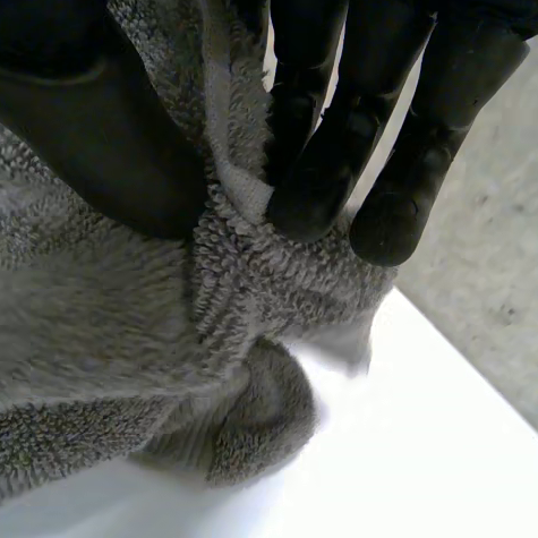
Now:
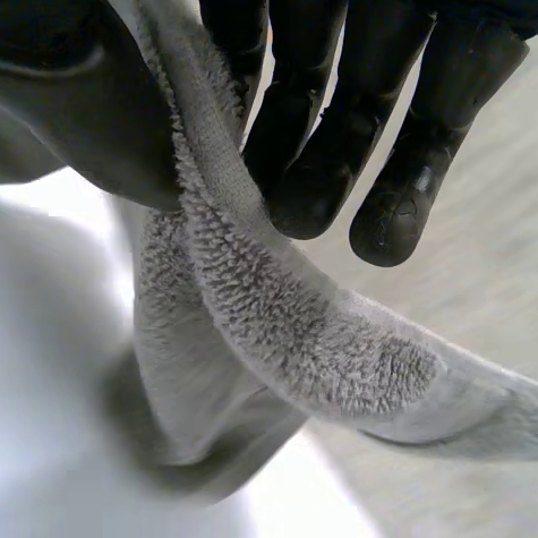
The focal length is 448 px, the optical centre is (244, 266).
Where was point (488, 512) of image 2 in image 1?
out of view
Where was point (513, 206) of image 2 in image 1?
out of view
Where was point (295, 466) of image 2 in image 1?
[463, 396]
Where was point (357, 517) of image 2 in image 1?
out of view
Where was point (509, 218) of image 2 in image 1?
out of view
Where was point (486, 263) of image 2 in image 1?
out of view
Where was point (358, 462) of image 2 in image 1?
out of view
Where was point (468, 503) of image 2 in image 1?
out of view
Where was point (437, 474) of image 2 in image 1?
out of view
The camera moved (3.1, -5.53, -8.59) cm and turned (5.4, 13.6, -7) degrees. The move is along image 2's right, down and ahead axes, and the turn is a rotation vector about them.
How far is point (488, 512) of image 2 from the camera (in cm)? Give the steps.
Match in image 1: out of view, so can't triangulate
Depth by eye ≈ 55.0 cm
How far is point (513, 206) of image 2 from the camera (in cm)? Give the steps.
Match in image 1: out of view, so can't triangulate
Depth by eye ≈ 57.5 cm
